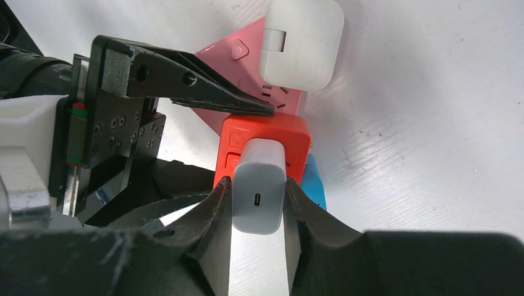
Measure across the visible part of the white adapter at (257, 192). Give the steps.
True size ≈ 6.0 cm
Opposite edges: (253, 233), (263, 138)
Size in pixels = √((263 − 253)² + (233 − 138)²) = 96 px
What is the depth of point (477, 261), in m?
0.031
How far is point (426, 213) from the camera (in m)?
0.247
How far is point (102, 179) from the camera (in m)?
0.158
